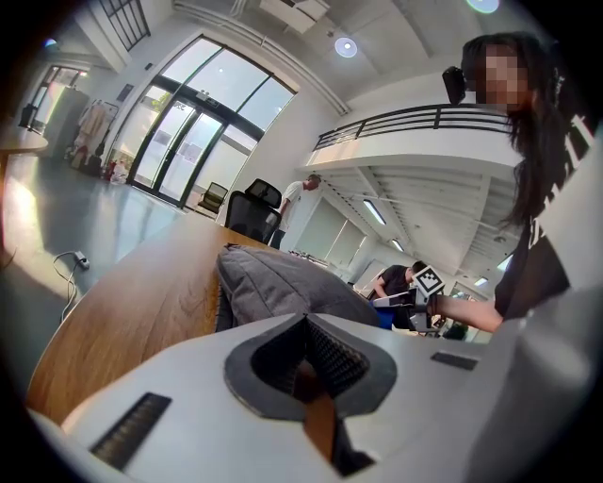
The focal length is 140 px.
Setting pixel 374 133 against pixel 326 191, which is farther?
pixel 326 191

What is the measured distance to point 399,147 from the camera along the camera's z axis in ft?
4.811

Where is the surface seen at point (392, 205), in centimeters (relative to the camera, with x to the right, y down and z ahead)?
(222.8, -94.6, 319.1)

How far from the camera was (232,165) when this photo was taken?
126.35 inches

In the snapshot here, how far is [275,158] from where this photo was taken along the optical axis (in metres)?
3.375

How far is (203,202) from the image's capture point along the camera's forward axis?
2869mm

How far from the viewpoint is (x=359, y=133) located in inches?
94.76

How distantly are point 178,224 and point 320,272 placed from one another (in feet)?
1.911

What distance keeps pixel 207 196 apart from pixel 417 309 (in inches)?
153.71

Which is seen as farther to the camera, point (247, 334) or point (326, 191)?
point (326, 191)

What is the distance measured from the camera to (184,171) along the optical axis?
105.08 inches

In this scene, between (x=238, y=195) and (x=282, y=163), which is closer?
(x=238, y=195)

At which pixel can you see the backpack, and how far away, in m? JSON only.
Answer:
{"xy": [282, 289], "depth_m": 0.199}

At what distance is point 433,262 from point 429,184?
12.337ft

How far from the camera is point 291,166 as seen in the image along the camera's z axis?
3.616m

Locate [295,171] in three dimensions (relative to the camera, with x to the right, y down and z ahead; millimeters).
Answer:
(-237, -1982, 3694)

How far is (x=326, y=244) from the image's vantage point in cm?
505.3

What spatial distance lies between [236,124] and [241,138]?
1.232 ft
